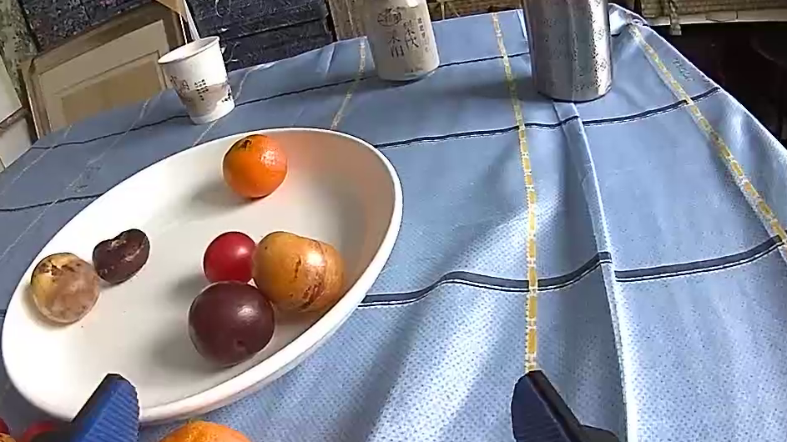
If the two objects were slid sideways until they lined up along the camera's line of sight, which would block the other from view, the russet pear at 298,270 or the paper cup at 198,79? the russet pear
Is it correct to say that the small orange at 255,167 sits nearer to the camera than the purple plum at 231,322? no
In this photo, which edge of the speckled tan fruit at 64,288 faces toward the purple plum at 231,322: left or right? right
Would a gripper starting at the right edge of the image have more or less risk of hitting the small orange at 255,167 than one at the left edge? less
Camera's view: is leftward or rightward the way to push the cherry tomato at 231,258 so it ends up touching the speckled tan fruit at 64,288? leftward
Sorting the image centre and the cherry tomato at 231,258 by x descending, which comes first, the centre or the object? the centre
